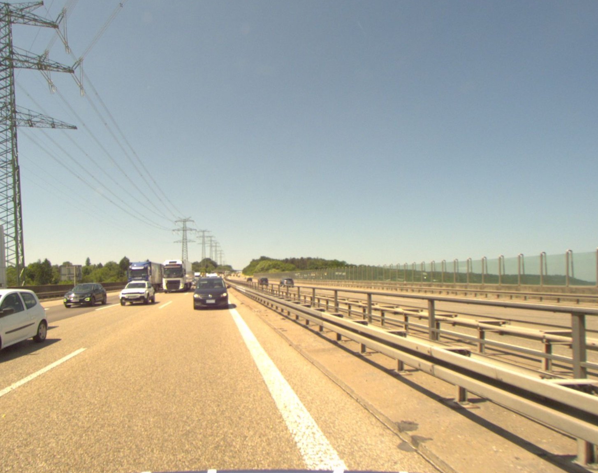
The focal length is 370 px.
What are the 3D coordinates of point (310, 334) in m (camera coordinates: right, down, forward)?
(0.20, 2.55, 9.83)

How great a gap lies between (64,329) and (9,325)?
5289mm

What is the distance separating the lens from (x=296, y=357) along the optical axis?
24.7 ft

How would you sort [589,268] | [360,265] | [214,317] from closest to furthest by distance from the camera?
[214,317]
[589,268]
[360,265]

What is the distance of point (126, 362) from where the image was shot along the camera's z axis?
6926 millimetres

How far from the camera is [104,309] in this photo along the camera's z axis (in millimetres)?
19893

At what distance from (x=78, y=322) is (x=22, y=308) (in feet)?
21.6

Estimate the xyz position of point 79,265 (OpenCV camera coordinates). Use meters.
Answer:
(-25.62, 3.05, 39.03)

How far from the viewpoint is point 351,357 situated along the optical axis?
7.19 metres

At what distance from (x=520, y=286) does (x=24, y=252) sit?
78.7 meters

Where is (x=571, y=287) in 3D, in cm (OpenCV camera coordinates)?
(1761, 376, 3001)

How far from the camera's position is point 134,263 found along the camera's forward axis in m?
43.5

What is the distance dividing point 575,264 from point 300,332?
87.7ft

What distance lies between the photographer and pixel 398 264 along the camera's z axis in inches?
2122

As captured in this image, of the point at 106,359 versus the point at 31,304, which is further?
the point at 31,304

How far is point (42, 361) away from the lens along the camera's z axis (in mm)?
6911

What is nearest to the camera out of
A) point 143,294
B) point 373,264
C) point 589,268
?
point 143,294

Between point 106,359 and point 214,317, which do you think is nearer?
point 106,359

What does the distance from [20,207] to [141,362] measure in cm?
7991

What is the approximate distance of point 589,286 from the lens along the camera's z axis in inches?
1142

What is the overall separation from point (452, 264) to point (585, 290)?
13918mm

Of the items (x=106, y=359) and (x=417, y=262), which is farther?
(x=417, y=262)

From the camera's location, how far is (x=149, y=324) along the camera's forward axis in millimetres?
12747
